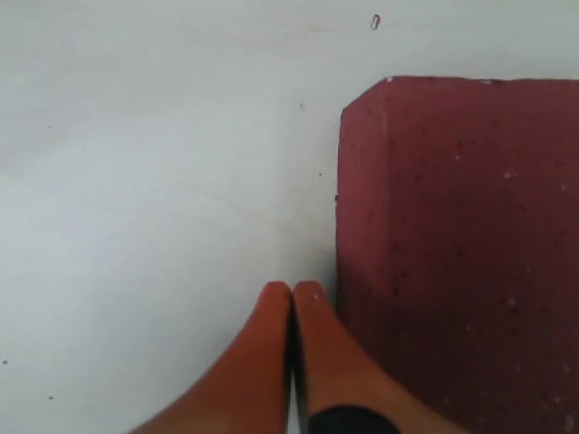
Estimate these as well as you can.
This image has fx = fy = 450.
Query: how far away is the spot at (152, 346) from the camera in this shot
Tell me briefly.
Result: 6.0 inches or so.
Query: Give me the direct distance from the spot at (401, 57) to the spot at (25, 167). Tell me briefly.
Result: Somewhere around 5.2 inches.
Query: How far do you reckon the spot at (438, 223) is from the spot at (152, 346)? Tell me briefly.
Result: Close to 4.0 inches.
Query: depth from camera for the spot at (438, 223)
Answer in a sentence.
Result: That's 4.3 inches.
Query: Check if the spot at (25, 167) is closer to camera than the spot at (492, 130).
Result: No
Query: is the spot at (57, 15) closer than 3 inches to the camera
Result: No
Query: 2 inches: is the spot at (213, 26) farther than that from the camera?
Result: Yes
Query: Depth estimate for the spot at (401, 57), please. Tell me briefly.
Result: Around 6.4 inches.
